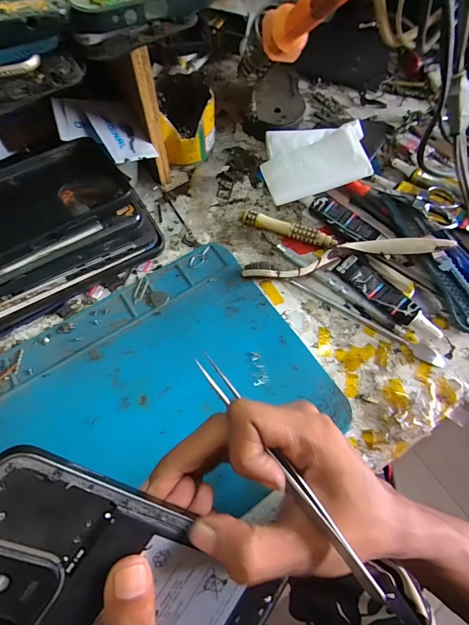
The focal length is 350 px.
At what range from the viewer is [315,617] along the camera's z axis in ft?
1.063

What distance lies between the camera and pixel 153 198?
34.5cm

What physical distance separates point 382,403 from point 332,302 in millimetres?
91

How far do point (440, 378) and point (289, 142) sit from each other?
0.875ft

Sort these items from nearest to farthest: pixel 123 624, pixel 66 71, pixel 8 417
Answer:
pixel 123 624, pixel 66 71, pixel 8 417

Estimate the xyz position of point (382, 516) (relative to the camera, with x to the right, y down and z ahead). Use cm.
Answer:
(7.5, 10.4, 17.7)

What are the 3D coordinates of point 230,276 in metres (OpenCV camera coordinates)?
(-0.004, -0.032, 0.310)

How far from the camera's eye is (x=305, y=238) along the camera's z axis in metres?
0.320

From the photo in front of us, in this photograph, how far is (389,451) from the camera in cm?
25.6

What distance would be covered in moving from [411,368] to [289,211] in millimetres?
181

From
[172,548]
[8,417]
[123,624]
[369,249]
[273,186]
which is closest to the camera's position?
[123,624]

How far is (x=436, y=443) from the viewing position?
111.1cm

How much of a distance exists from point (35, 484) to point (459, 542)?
24.8 centimetres

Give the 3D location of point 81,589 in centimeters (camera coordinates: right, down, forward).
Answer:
(-5.8, 10.6, 13.3)

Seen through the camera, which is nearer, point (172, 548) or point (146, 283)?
point (172, 548)

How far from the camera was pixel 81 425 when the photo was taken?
259mm

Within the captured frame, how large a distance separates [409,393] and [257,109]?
0.316m

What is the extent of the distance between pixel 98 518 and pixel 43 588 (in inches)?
1.08

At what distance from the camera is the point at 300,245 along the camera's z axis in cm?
32.9

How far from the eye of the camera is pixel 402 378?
27.8 centimetres

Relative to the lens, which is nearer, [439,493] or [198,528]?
[198,528]

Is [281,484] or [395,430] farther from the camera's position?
[395,430]

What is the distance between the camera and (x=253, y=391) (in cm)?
27.4
